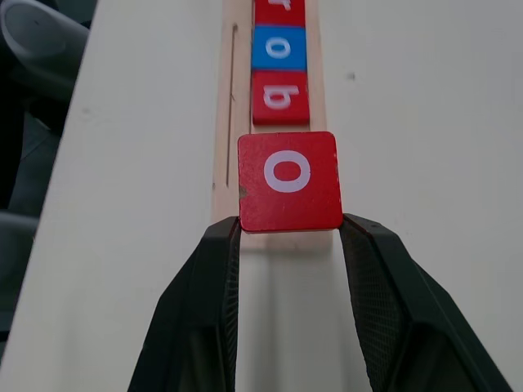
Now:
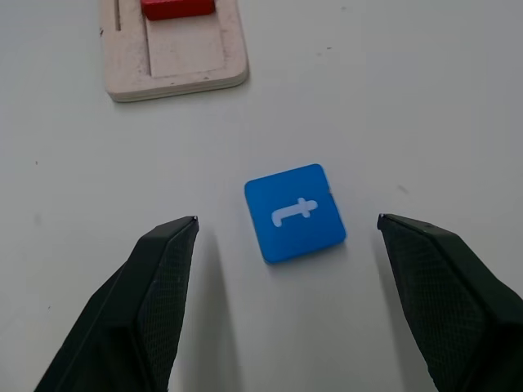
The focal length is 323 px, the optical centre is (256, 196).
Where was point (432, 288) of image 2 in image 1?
on the gripper
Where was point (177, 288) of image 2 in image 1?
on the gripper
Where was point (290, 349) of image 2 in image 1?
out of view
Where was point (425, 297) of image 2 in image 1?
on the gripper
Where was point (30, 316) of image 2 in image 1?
out of view
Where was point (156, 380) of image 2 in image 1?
on the gripper
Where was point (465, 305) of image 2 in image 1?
on the gripper
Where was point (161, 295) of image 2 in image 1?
on the gripper
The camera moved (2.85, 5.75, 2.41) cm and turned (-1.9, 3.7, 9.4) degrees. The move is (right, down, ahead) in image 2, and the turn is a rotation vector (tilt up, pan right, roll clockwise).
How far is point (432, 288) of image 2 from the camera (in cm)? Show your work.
Match in image 1: it moves with the camera, so can't triangulate
Estimated depth ≈ 7.3 cm
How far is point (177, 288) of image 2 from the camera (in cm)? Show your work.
Match in image 1: it moves with the camera, so can't triangulate
Estimated depth ≈ 8.0 cm
